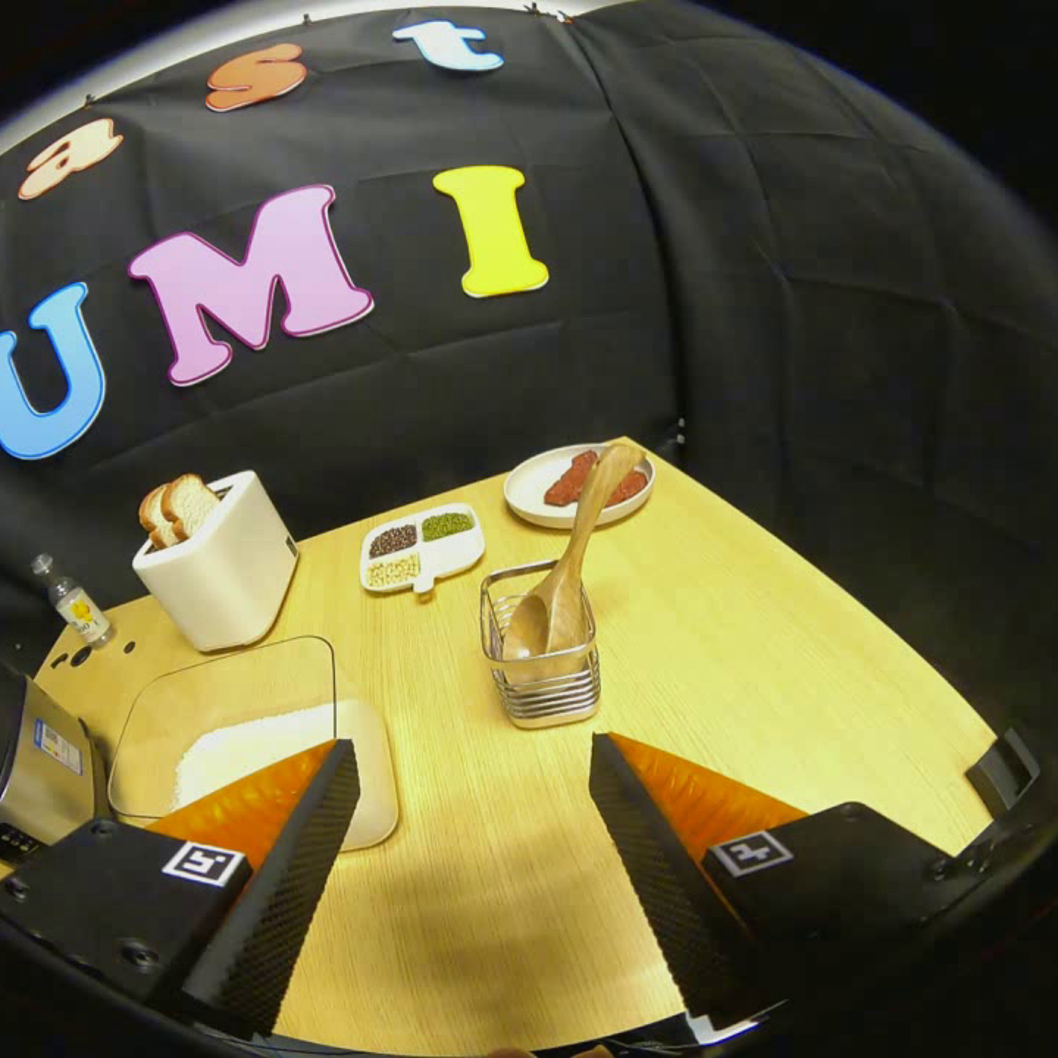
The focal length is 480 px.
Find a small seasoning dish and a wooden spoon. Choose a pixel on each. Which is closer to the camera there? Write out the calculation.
Small seasoning dish: pixel (422, 545), depth: about 59.9 cm
Wooden spoon: pixel (545, 619), depth: about 33.1 cm
Comparison: 33.1 < 59.9
Answer: wooden spoon
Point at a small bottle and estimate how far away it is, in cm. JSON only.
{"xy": [69, 597], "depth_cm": 53.0}
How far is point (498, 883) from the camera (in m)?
0.22
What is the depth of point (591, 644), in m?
0.29
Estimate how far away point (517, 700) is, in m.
0.32
